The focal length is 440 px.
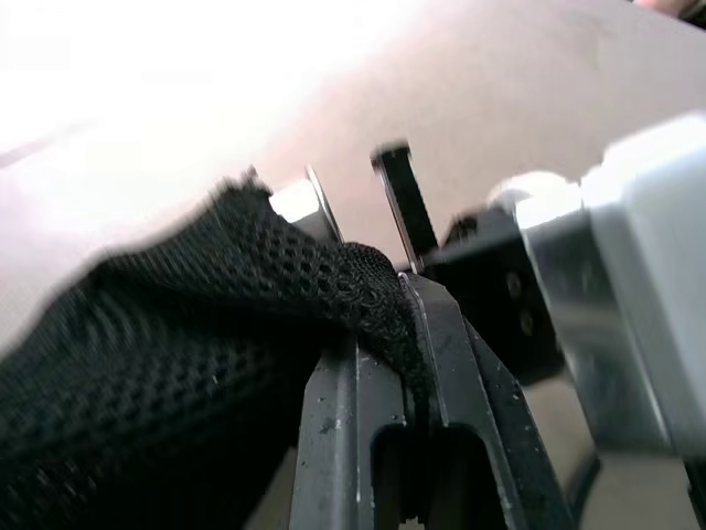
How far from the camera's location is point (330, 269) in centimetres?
7.3

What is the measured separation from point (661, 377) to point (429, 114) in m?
0.23

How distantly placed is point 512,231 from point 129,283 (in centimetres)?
8.0

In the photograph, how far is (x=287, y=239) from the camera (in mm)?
80

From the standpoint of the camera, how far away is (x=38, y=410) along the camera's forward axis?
2.73 inches

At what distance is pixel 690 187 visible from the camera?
0.07 meters

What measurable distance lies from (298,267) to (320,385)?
2.1 centimetres

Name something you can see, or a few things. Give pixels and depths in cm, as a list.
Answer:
- black pouch (189,366): 7.6 cm

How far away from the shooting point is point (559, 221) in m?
0.08

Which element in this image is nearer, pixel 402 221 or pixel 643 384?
pixel 643 384

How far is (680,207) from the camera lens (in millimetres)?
72

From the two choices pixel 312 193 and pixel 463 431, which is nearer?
pixel 463 431

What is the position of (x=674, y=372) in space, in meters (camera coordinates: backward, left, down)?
(-0.071, -0.052, 0.018)

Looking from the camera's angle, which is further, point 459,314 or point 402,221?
point 402,221

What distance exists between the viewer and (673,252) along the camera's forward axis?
7.2 centimetres

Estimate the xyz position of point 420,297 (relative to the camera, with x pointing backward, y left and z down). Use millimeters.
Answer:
(-78, -12, 6)

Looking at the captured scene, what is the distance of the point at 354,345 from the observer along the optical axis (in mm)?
68
